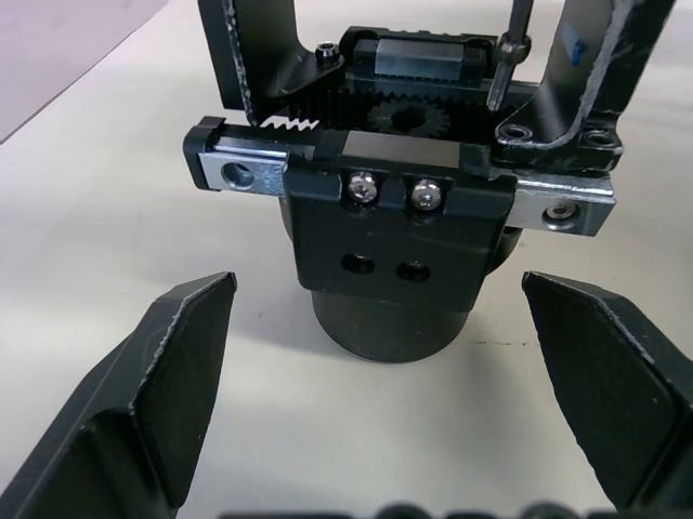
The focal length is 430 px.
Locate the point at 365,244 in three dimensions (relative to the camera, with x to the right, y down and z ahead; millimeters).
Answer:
(4, -2, 76)

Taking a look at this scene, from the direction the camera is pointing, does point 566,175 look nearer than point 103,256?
Yes

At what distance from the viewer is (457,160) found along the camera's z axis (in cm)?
7.0

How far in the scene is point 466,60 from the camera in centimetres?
9.2

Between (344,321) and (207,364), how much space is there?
38mm

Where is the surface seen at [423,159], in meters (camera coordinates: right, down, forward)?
(0.013, -0.016, 0.070)

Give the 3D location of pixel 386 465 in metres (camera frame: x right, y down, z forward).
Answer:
(0.009, 0.048, 0.098)

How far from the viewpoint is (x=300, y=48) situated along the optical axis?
9.1cm

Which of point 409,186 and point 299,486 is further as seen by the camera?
point 299,486

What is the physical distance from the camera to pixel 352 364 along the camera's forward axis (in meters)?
0.116

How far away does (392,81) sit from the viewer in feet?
0.317

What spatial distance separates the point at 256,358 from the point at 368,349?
3.1cm

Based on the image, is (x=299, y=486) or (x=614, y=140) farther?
(x=299, y=486)

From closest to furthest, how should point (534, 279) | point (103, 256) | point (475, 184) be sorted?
1. point (475, 184)
2. point (534, 279)
3. point (103, 256)

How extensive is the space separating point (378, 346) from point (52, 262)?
0.361 ft

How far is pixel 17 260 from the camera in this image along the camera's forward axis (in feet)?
0.456

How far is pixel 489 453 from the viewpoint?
0.321ft

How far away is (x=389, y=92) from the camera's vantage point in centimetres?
9.5

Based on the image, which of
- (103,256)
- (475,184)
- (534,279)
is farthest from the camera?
(103,256)

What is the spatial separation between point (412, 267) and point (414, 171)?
0.065 feet

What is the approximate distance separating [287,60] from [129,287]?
0.087 metres

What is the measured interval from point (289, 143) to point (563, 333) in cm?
6.6

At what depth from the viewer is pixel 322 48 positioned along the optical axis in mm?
93
